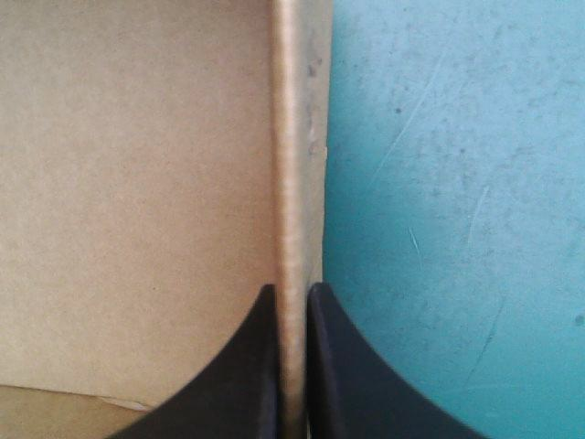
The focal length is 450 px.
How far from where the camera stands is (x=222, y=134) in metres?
0.187

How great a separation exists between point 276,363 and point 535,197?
0.492 ft

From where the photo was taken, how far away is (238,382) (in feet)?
0.243

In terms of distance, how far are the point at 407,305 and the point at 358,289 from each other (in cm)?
2.2

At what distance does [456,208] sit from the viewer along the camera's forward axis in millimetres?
193

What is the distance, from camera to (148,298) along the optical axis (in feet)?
0.677

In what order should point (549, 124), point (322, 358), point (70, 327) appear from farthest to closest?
point (70, 327) > point (549, 124) > point (322, 358)

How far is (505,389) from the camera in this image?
202 mm

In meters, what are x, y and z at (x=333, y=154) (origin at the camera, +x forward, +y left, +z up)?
(0.197, -0.018, 0.019)

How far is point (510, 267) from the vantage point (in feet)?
0.636

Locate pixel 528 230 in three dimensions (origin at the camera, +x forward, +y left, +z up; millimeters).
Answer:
(191, -99, -14)

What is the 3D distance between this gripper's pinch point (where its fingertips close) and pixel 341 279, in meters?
0.086

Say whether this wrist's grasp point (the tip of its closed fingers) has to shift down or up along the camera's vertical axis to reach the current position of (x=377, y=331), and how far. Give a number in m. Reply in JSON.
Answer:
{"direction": "down", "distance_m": 0.029}

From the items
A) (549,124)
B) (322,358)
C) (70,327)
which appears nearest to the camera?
(322,358)

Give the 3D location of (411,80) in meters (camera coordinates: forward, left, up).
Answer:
(0.188, -0.050, 0.049)

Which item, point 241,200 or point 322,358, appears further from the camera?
point 241,200

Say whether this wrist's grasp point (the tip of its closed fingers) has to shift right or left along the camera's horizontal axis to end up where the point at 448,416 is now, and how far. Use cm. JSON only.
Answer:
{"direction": "right", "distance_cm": 2.1}

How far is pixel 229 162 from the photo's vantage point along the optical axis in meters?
0.189

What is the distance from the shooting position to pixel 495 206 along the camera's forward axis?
0.191 metres

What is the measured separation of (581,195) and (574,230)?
0.048 ft

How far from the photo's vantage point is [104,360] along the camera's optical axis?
0.217 metres

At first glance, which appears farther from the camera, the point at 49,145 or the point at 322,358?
the point at 49,145

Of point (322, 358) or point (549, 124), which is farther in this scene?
point (549, 124)

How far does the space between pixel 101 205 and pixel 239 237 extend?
0.211ft

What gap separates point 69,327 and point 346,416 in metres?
0.193

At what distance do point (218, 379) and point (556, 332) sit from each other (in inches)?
6.94

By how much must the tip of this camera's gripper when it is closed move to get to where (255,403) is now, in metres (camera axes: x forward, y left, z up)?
(-0.055, 0.007, 0.002)
